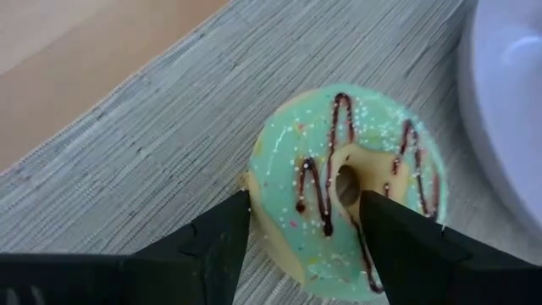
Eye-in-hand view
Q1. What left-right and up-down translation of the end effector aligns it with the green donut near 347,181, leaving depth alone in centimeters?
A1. right by 2.0 / up by 0.7

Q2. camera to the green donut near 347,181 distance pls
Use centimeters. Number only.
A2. 11.2

